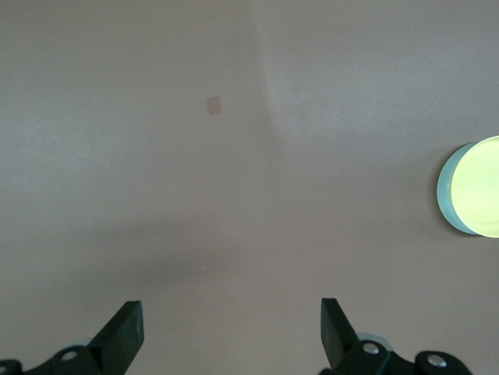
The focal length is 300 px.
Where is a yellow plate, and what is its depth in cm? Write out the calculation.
Location: (477, 187)
Edge pixels: (474, 146), (474, 231)
Size in pixels = 231 - 146 = 85 px
Physical size ≈ 15.8 cm
Distance from the camera = focal length * physical size / size in pixels = 300 * 15.8 / 85 = 55.8 cm
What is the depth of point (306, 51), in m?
0.540
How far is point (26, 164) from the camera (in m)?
0.554
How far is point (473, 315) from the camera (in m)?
0.608
